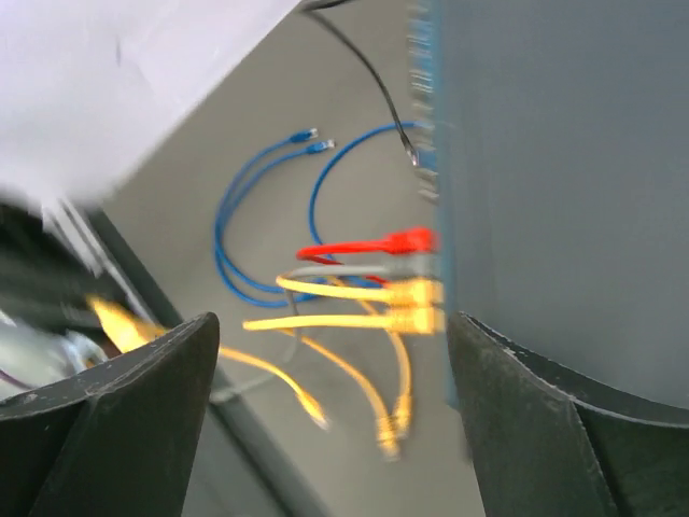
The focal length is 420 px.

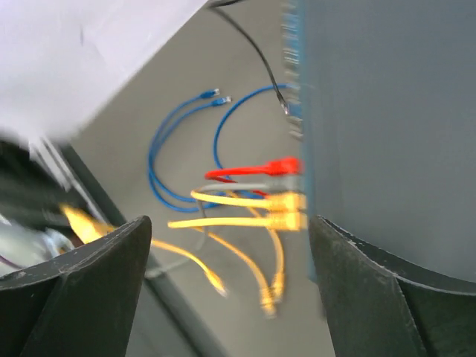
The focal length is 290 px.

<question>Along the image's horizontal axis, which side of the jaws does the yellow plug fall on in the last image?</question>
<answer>left</answer>
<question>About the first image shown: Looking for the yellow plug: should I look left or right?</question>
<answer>left</answer>
